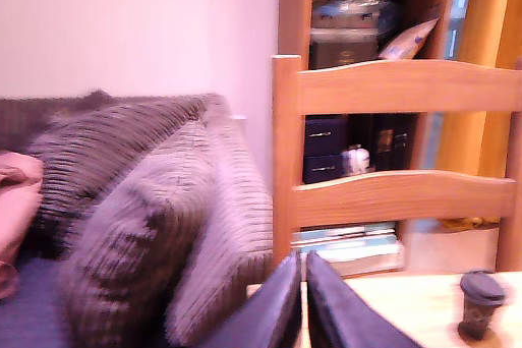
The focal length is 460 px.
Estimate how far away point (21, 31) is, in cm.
123.4
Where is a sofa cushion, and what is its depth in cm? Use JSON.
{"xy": [132, 246], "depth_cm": 47.6}
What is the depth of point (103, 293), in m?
0.473
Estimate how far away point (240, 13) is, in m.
1.319
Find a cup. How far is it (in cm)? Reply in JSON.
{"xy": [482, 292], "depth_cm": 31.2}
